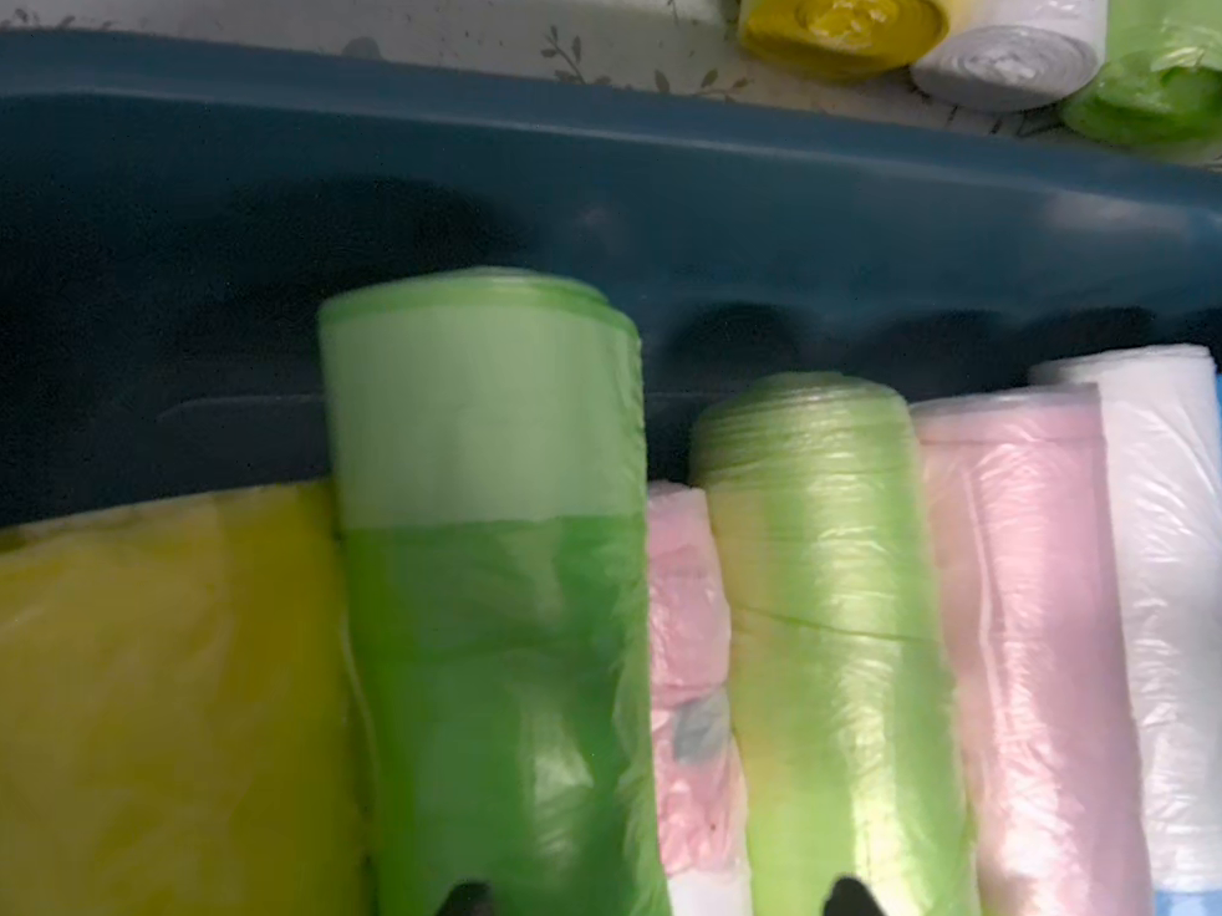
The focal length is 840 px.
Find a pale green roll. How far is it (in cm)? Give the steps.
Location: (805, 456)
Edges: (748, 794), (960, 768)
Size in the image = sqrt((960 - 748)^2 + (794 - 768)^2) = 214 px
Actual size: about 4.1 cm
Depth = focal length * actual size / size in the image = 840 * 4.1 / 214 = 16.1 cm
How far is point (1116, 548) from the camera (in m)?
0.192
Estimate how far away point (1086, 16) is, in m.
0.190
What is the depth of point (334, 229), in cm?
13.9
